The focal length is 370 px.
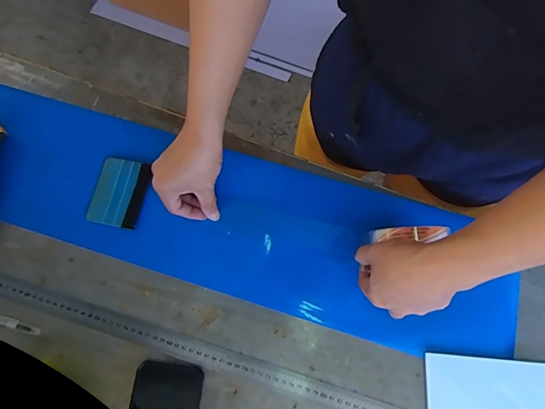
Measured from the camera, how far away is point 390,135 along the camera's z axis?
1.552 ft

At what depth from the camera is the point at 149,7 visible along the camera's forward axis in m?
1.462

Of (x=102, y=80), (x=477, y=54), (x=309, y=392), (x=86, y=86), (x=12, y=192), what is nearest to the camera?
(x=477, y=54)

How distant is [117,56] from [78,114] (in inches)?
41.99

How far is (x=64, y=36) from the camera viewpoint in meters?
1.475

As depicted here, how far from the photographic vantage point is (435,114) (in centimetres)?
41.1

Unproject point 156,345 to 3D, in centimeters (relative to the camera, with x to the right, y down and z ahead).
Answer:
(-14.7, 17.7, 46.5)

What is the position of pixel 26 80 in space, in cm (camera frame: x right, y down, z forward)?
(-38.9, -19.6, 57.5)

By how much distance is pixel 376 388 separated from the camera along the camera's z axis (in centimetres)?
45.9

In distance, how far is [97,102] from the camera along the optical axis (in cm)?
56.9

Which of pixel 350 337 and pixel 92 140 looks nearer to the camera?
pixel 350 337

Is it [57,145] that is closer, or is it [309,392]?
[309,392]

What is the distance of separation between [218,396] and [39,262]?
0.972 feet

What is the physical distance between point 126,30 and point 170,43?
0.621ft

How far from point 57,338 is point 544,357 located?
1.999 ft

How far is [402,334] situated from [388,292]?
0.129 meters

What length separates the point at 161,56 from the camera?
1.476 meters

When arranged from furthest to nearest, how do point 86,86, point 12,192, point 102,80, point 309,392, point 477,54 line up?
point 102,80 → point 86,86 → point 12,192 → point 309,392 → point 477,54

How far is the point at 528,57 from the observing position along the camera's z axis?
259 mm

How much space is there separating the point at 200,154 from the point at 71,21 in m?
1.466

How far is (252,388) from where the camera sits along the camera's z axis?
17.99 inches

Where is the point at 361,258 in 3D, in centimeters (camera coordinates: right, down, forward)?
(10.3, 6.3, 43.9)
